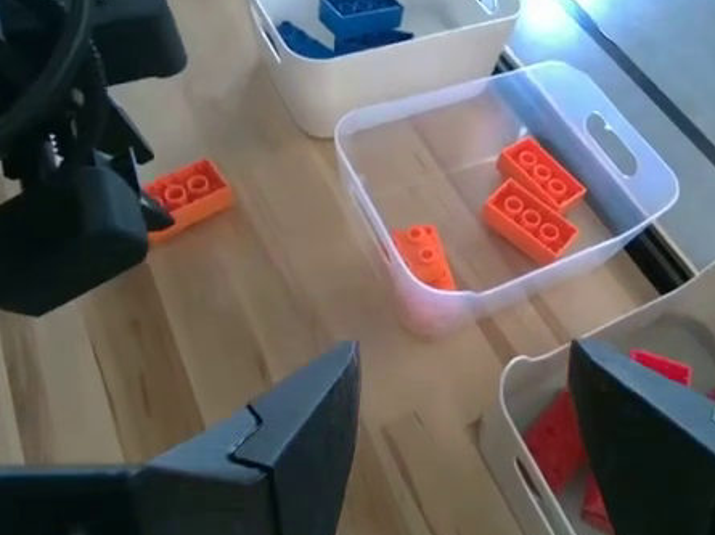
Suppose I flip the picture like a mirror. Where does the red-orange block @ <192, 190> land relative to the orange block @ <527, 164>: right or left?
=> right
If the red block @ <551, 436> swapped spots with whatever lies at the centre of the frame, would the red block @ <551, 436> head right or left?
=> left
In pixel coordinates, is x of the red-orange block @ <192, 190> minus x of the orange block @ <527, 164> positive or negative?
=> negative
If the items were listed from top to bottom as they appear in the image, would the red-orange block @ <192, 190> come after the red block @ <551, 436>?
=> no
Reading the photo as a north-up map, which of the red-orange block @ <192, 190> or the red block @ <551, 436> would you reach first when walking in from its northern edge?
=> the red-orange block
